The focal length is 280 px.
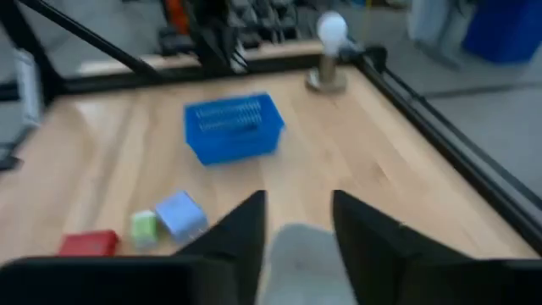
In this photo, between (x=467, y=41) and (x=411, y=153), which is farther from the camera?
(x=467, y=41)

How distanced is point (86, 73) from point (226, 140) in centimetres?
51.1

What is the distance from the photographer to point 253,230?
0.243 feet

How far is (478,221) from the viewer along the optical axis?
14.11 inches

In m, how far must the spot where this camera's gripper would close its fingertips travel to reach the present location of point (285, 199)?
0.287

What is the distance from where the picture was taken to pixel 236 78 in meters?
0.668

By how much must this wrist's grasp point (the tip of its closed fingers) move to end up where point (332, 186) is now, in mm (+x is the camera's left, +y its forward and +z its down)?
(-79, 299, 30)

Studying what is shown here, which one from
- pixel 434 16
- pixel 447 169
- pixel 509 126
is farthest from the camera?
pixel 434 16

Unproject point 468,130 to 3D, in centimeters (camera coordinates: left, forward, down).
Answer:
(-132.5, 183.6, -16.3)

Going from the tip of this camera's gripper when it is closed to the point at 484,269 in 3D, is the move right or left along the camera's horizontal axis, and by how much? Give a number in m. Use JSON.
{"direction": "right", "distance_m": 0.019}

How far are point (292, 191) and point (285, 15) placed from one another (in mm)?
2044

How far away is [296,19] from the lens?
220.8 cm

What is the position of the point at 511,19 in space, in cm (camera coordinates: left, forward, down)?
(-205.0, 234.1, -116.0)

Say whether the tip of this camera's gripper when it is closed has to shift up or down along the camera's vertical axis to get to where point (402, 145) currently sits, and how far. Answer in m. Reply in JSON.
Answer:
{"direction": "up", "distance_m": 0.034}

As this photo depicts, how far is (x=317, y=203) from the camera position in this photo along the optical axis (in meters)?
0.386

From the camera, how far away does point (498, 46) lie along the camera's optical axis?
249.7 centimetres

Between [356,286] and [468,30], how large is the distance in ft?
11.507

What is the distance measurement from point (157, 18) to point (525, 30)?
10.498 feet

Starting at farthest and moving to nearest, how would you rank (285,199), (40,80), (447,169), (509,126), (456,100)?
(456,100), (509,126), (40,80), (447,169), (285,199)

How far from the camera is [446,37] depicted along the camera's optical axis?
262.5cm

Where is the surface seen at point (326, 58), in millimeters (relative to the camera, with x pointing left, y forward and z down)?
(-117, 591, -206)

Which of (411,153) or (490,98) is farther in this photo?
(490,98)

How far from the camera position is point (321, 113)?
1.806 feet

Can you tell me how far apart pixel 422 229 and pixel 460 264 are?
0.360 meters

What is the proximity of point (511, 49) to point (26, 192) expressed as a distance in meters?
3.427

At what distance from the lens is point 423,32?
2.886m

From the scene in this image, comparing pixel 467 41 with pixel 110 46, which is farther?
pixel 467 41
